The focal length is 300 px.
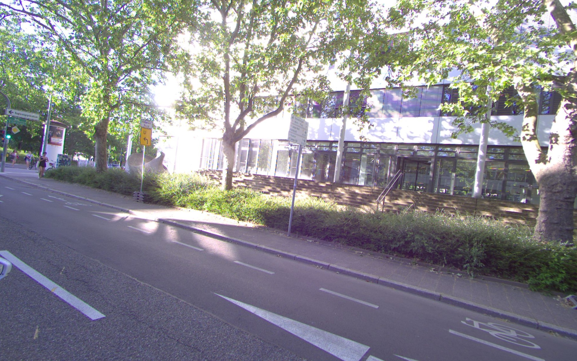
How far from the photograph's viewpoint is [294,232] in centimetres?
950

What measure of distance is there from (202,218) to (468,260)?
8121mm

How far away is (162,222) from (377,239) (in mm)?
6717

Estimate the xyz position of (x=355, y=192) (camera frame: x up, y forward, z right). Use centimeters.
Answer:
(-21, 1677, 368)

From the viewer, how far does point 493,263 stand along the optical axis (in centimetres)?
688

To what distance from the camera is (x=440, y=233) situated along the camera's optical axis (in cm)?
758

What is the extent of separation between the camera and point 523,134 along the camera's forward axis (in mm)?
7804

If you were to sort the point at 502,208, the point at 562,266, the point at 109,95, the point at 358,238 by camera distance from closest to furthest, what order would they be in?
1. the point at 562,266
2. the point at 358,238
3. the point at 502,208
4. the point at 109,95

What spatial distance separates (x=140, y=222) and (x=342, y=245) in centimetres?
609

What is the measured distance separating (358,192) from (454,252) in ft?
31.6

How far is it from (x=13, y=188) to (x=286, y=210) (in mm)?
12730

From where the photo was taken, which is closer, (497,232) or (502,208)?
(497,232)

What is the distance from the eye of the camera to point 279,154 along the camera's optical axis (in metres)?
26.2

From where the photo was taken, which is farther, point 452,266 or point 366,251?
point 366,251

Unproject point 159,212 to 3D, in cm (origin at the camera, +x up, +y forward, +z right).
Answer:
(-85, 1098, -484)

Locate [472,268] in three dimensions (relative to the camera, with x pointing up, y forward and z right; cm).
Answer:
(-178, 683, 422)

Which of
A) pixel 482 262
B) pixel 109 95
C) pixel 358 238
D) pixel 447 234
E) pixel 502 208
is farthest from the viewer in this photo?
pixel 109 95

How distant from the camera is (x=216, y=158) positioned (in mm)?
30830

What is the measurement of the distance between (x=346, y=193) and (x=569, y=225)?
1068 centimetres

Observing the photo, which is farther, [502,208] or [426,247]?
[502,208]

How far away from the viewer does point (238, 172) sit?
2271 centimetres

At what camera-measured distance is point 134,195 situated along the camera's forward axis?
46.6ft

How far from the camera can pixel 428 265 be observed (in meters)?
7.28
